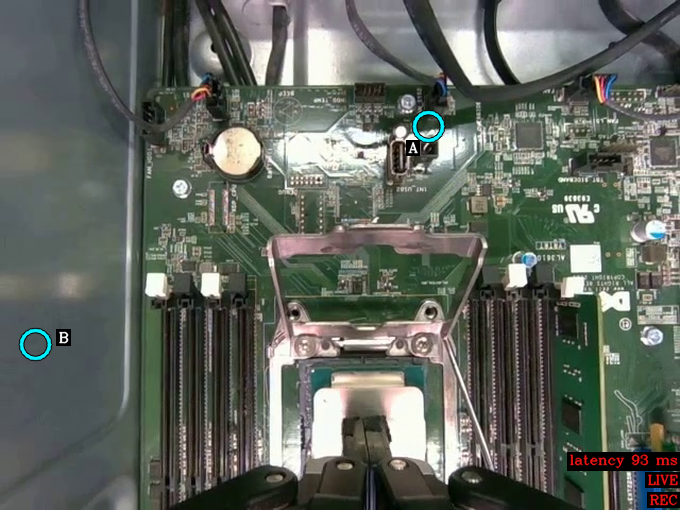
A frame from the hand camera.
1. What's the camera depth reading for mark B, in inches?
4.5 in.
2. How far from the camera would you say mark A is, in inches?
7.1 in.
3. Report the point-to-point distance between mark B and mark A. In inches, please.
6.3 in.
